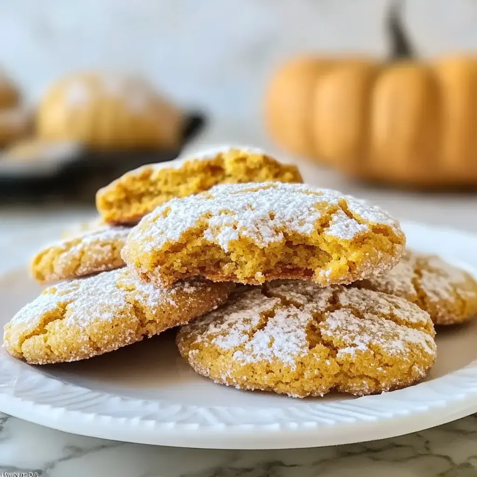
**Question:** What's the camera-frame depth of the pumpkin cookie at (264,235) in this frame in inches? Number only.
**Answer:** 9.2

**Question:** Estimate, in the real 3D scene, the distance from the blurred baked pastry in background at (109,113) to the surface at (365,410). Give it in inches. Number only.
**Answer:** 11.7

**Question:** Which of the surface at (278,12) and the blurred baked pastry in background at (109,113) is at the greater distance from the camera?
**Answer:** surface at (278,12)

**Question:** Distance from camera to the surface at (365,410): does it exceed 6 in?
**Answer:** Yes

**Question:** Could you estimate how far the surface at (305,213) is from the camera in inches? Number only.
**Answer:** 9.4

